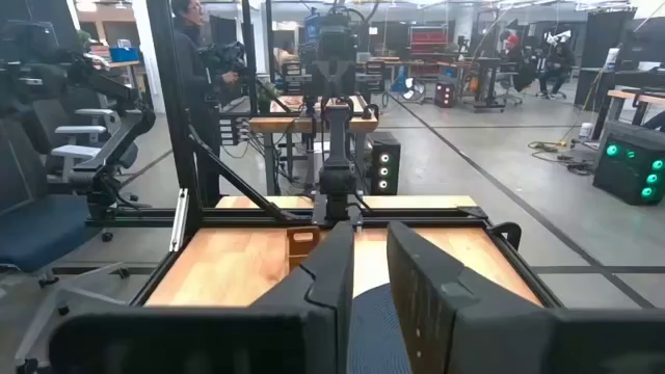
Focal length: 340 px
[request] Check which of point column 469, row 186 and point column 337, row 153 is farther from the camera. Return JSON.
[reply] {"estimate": "point column 469, row 186"}
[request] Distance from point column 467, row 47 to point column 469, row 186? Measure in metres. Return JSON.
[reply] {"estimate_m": 2.93}
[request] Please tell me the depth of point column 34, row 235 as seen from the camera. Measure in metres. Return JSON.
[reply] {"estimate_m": 1.30}
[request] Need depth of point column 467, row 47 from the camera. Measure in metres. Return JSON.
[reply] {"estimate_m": 4.98}
